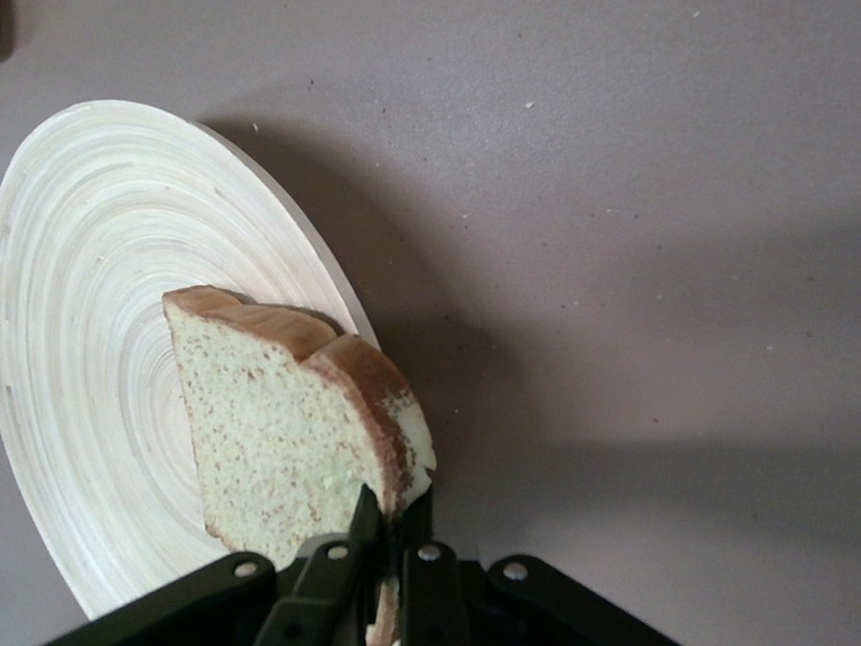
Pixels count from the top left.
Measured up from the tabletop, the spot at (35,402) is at 1.3 inches.
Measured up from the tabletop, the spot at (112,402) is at 0.8 inches.
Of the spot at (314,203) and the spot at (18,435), the spot at (314,203) is lower.
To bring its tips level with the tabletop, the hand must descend 2.3 inches.
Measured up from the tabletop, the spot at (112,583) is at 1.5 inches.
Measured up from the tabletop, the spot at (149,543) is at 1.1 inches.
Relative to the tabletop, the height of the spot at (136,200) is 1.4 inches.
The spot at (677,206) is 0.0 inches above the tabletop.
